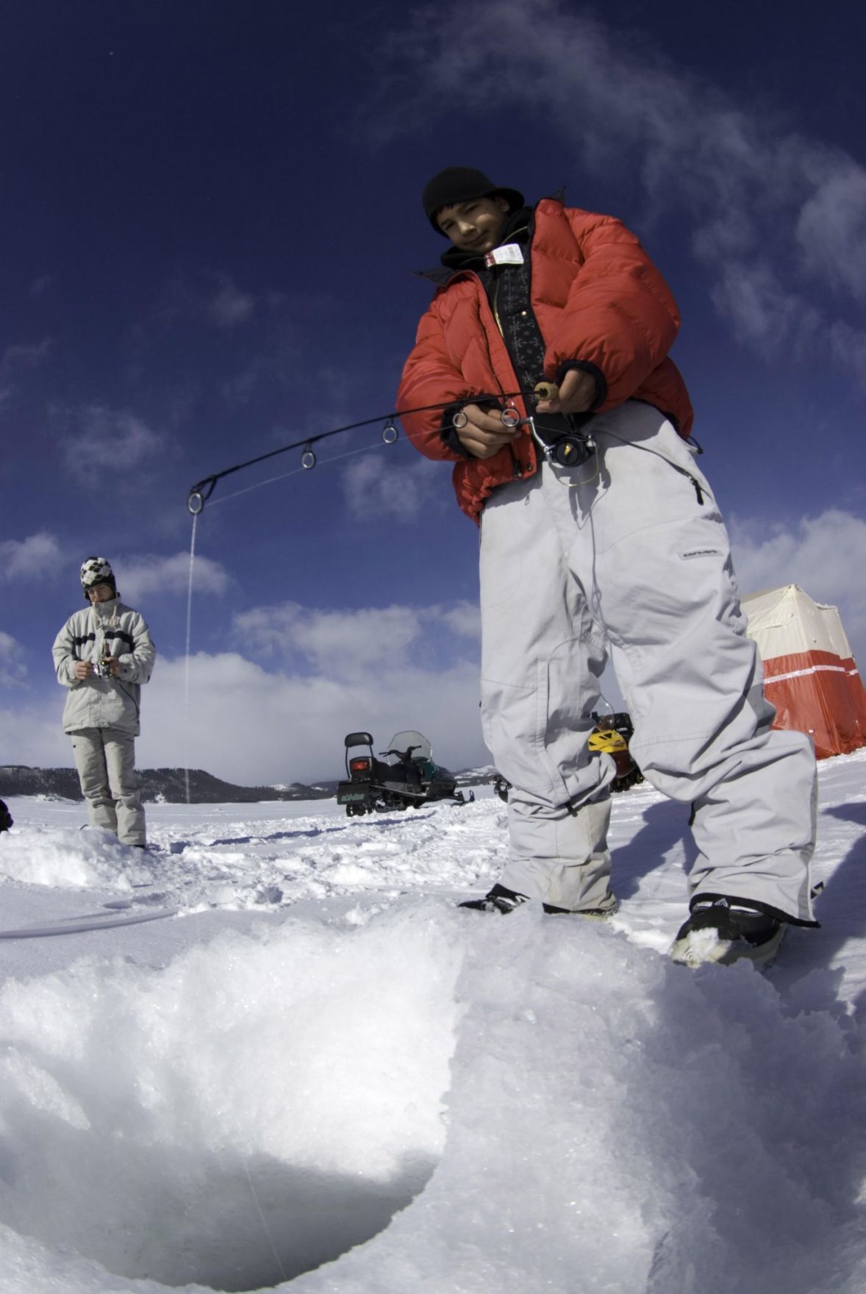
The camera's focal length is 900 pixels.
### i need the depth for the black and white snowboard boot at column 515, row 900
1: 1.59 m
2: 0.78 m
1

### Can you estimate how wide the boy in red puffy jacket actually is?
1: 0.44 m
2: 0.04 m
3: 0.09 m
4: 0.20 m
1

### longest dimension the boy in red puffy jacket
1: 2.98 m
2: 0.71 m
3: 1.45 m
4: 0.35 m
3

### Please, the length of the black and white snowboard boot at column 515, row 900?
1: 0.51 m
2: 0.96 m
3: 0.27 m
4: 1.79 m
3

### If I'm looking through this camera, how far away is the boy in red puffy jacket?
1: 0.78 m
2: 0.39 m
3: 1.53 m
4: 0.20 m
3

